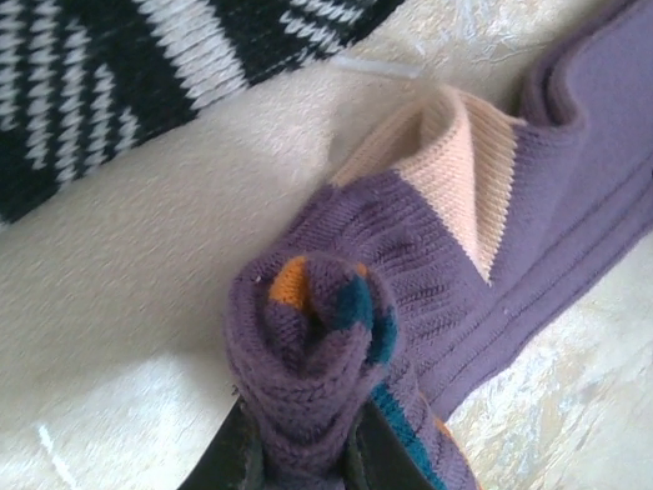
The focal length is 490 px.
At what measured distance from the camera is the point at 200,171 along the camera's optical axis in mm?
97

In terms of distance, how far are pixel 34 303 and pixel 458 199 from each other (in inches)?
3.54

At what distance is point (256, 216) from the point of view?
0.106 metres

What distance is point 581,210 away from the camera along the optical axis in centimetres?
15.6

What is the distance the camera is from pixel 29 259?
3.34 inches

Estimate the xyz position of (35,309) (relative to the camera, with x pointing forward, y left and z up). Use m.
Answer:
(0.088, 0.055, -0.012)

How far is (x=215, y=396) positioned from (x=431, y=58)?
96 millimetres

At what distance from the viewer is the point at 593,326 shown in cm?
19.7

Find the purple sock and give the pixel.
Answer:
(549, 224)

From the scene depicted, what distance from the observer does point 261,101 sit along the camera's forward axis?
0.324 ft

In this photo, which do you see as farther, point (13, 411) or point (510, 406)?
point (510, 406)

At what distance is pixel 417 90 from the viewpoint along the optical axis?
0.118 m

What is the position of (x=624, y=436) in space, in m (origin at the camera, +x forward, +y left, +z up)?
(0.246, -0.144, -0.093)

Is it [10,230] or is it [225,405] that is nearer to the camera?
[10,230]

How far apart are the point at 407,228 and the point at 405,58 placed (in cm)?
4.0

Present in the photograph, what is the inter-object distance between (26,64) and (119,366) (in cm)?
6.2

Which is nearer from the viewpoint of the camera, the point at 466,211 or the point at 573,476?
the point at 466,211

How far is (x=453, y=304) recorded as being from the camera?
12.0 centimetres
